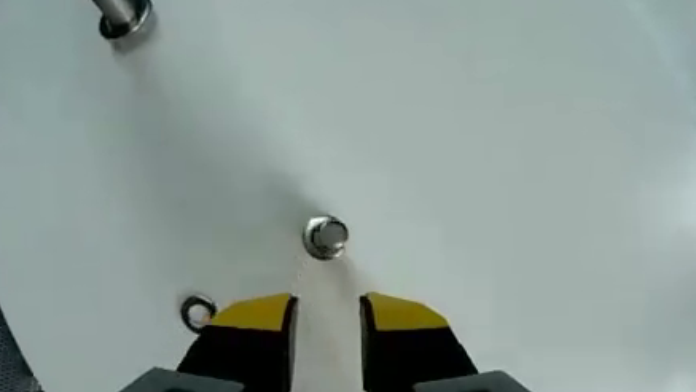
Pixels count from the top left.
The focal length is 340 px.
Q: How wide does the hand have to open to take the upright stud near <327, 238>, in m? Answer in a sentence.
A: The span of the upright stud near <327, 238> from edge to edge is 0.020 m.
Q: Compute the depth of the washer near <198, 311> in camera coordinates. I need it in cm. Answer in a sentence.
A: The washer near <198, 311> is at a depth of 13.7 cm.
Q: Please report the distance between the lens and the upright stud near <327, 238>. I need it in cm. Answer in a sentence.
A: The estimated depth of the upright stud near <327, 238> from the camera is 14.5 cm.
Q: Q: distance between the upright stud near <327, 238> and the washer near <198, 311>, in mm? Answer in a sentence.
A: A straight line from the upright stud near <327, 238> to the washer near <198, 311> would be 70 mm long.
